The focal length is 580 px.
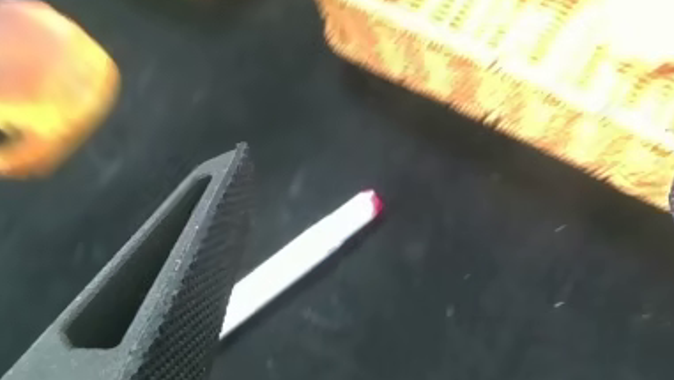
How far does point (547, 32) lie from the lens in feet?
1.103

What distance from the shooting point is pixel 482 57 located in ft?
0.890

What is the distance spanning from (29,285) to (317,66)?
217mm

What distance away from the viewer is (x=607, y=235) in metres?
0.291

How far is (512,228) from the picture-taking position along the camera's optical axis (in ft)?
1.006

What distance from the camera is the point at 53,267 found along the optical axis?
36.7cm

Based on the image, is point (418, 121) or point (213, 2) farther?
point (213, 2)

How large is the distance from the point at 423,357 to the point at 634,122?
0.156 m

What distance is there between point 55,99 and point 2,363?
0.573 feet

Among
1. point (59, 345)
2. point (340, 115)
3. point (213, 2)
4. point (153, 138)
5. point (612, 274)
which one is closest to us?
point (59, 345)

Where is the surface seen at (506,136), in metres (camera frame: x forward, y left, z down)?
(0.326, -0.099, -0.031)

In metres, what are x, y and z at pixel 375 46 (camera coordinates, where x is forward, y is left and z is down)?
(0.336, -0.024, -0.083)

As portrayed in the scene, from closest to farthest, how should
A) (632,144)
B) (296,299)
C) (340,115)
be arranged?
(632,144), (296,299), (340,115)

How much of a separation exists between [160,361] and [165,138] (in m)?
0.314

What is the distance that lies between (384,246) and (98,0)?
0.939 ft

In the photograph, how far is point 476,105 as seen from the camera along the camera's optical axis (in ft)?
1.054

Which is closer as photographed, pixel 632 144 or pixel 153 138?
pixel 632 144

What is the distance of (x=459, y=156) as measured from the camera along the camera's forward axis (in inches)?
12.98

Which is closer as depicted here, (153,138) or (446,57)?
(446,57)

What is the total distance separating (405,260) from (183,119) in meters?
0.174

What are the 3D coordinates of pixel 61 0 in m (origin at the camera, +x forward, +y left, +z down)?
(0.453, 0.199, -0.138)

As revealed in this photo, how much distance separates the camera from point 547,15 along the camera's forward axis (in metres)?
0.341

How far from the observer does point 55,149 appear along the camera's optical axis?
269 millimetres
